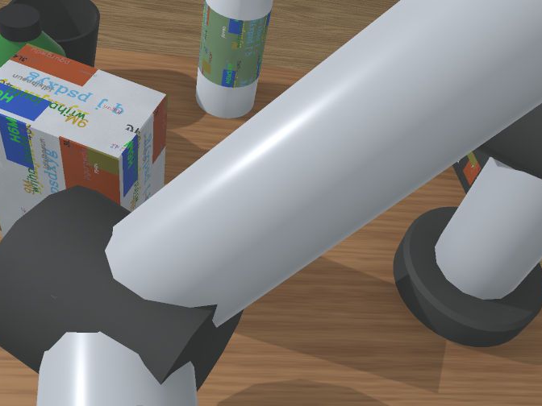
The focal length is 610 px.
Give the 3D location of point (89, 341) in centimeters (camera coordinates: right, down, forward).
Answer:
(-8.0, 6.1, 27.4)

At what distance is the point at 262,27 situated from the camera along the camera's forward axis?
1.792ft

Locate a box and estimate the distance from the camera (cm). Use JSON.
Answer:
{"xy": [65, 133], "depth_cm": 35.6}

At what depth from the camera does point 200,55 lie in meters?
0.582

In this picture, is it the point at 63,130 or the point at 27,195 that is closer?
the point at 63,130

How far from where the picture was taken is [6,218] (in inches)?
17.29

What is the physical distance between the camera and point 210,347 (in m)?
0.320

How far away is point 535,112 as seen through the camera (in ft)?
1.143

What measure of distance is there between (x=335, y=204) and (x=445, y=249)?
25.2 centimetres

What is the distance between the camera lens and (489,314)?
0.473 metres

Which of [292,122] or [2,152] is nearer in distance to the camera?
[292,122]

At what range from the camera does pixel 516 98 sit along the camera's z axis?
0.797 ft

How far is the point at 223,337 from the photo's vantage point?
1.114 feet

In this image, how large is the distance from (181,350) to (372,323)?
0.834 feet

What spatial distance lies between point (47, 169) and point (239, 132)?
0.159m

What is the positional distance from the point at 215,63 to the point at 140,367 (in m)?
0.360

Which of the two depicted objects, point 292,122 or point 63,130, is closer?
point 292,122

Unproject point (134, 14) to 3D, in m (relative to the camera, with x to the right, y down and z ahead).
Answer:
(-0.399, -0.553, 1.804)
